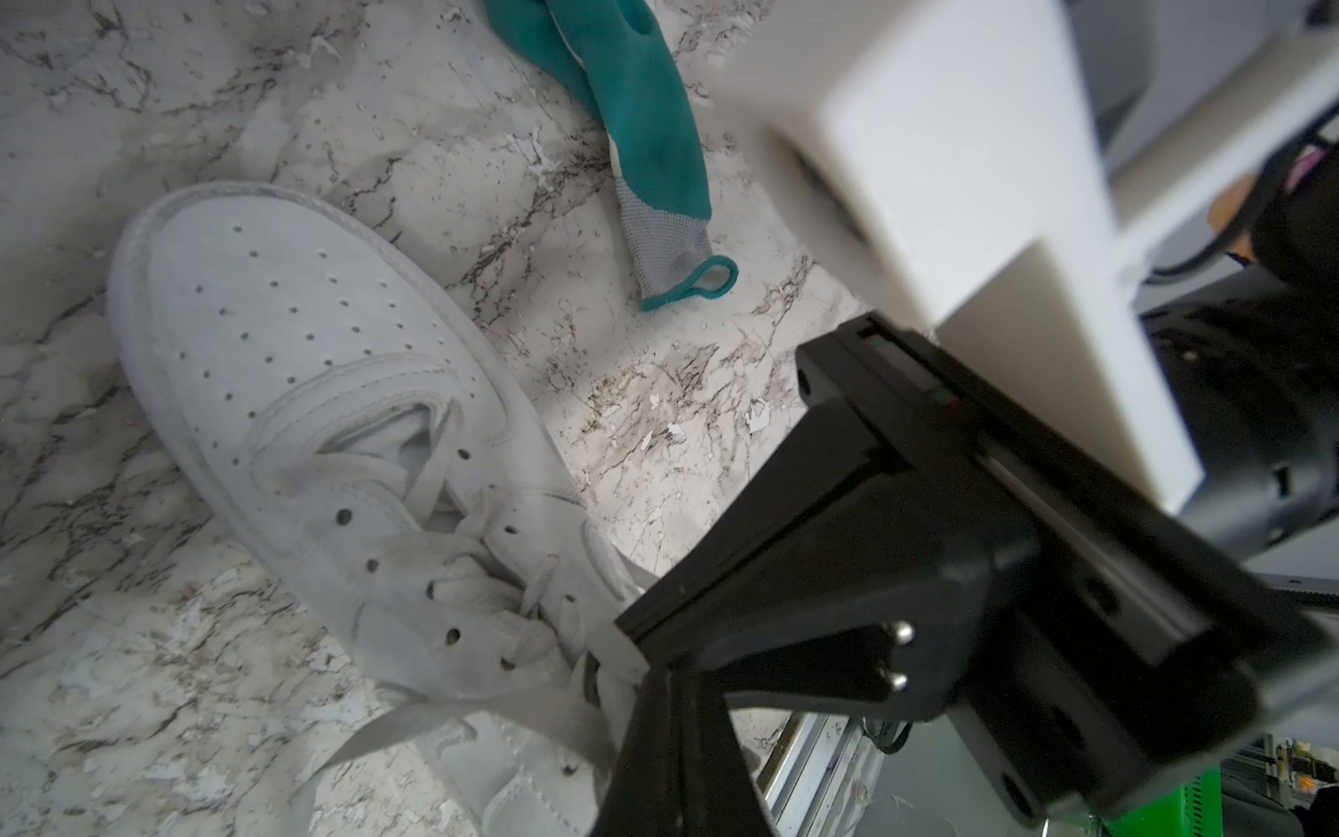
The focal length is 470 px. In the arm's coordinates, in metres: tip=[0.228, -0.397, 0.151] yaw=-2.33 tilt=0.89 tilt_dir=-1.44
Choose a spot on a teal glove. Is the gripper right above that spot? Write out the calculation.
Teal glove: pixel (597, 42)
Spot straight below the gripper: (481, 603)
Error right in the image ≈ 0.021 m
Error up in the image ≈ 0.236 m
Image right, in the arm's axes = (cos(yaw), sin(yaw)) = (cos(-2.33), sin(-2.33)) = (-0.688, -0.725)
Image up, in the arm's axes = (-sin(yaw), cos(yaw)) = (0.725, -0.688)
Move = error right × image right + error up × image up = 0.021 × (-0.688, -0.725) + 0.236 × (0.725, -0.688) = (0.157, -0.178) m
Target = tip + move = (0.228, -0.397) + (0.157, -0.178) = (0.385, -0.575) m
Length of the move = √(0.157² + (-0.178)²) = 0.237 m
Lined up (within 0.02 m)? 0.237 ≥ 0.02, so no
